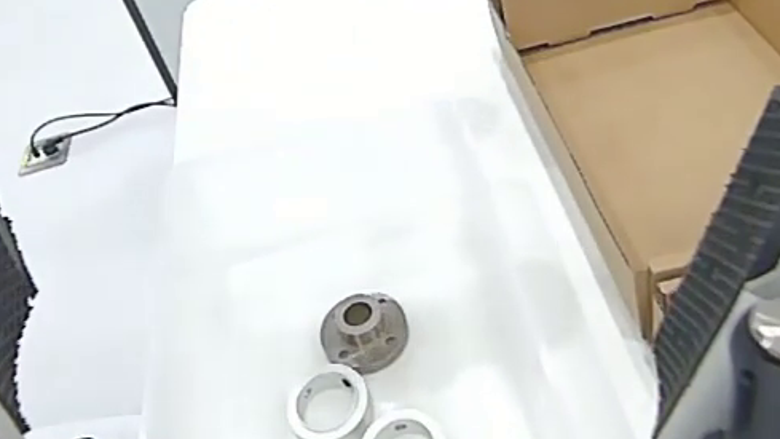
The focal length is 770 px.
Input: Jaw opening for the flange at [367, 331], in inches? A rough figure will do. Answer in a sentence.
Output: In reality, the flange at [367, 331] is 2 in wide.
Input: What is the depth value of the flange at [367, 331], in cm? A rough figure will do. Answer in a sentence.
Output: The estimated depth of the flange at [367, 331] from the camera is 47 cm.
